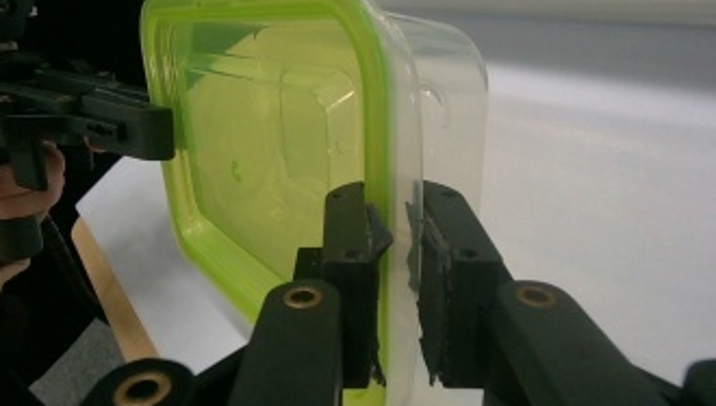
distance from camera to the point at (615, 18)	25.0 cm.
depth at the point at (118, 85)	22.1 cm.
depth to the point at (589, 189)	20.8 cm.
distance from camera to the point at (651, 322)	16.8 cm.
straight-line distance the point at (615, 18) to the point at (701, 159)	10.1 cm.
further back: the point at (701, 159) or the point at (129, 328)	The point at (129, 328).
